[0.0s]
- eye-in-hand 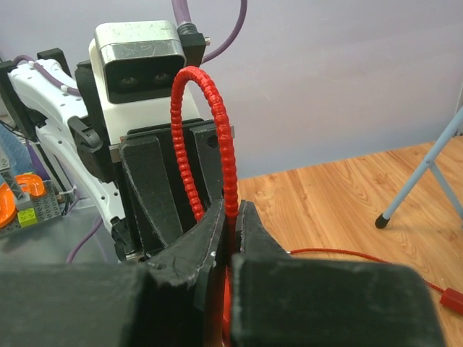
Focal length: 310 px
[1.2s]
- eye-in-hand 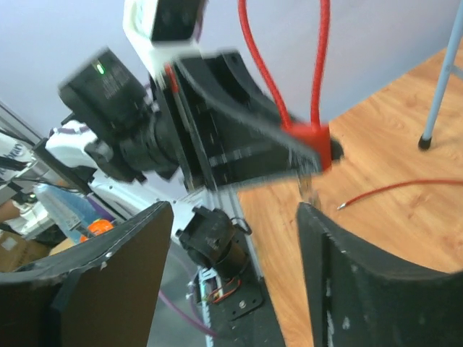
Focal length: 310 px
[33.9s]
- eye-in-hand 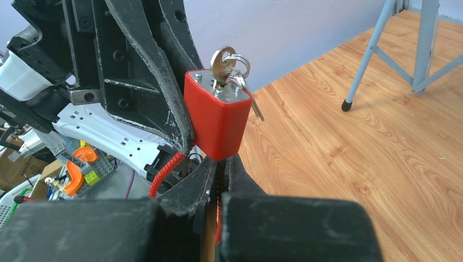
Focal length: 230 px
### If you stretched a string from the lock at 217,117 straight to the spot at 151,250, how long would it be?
2.4 inches

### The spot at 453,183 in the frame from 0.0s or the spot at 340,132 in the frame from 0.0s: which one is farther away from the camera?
the spot at 340,132 in the frame from 0.0s

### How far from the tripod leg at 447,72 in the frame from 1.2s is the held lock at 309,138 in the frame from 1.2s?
15.1 inches

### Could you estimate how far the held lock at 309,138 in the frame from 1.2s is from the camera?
7.4 inches

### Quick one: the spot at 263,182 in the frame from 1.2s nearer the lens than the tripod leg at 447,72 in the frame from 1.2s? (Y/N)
Y

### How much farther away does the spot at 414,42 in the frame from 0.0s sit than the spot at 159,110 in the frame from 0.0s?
18.8 inches

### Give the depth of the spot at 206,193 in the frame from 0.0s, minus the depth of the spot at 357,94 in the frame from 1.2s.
-23.0 inches

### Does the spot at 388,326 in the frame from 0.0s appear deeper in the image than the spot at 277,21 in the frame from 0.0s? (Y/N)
N

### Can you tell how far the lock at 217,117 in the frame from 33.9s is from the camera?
3.7 inches

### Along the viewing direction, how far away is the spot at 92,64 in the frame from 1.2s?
10.3 inches

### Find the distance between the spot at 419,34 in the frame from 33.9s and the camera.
15.2 inches

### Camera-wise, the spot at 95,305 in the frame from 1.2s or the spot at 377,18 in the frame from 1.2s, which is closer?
the spot at 95,305 in the frame from 1.2s

